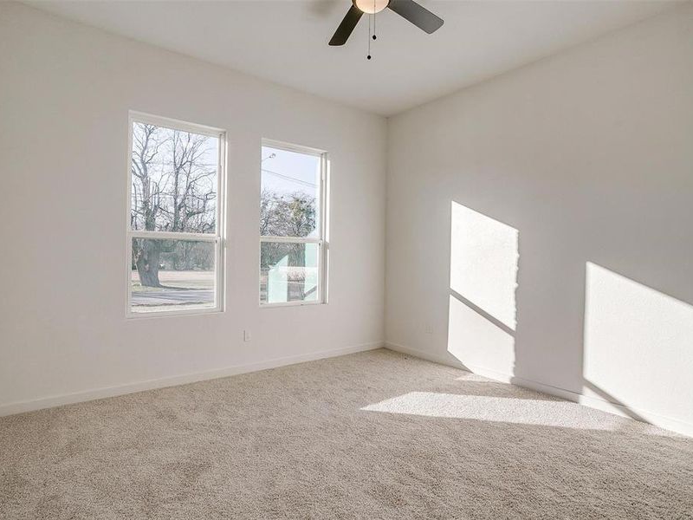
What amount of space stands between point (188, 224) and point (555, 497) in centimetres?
331

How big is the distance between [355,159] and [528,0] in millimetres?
2400

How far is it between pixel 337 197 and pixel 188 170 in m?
1.68

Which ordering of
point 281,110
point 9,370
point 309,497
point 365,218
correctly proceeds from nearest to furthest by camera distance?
point 309,497, point 9,370, point 281,110, point 365,218

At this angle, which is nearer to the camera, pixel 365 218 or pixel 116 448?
pixel 116 448

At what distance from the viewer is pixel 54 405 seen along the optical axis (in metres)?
2.96

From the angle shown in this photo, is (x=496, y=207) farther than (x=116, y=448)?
Yes

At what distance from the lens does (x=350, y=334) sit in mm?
4900

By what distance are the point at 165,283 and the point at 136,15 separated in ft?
6.88

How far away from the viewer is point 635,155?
311 centimetres

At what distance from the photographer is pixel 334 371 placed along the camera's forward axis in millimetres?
4112

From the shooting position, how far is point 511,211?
3890 mm

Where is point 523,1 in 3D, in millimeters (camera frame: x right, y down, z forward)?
(1199, -1757, 2870)

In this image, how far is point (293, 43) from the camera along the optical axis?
3.42m

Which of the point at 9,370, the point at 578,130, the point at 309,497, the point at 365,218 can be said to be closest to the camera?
the point at 309,497

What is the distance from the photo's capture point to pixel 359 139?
194 inches

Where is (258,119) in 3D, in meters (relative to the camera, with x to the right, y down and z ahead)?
(-0.87, -1.39, 4.07)

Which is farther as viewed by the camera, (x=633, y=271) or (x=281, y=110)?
(x=281, y=110)

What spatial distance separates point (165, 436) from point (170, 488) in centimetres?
63

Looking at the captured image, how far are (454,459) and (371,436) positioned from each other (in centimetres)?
53

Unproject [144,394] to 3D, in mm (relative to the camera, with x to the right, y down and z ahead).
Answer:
(-1639, 1090, 3295)

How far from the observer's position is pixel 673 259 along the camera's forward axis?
2919mm

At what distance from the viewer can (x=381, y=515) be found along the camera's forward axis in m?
1.86
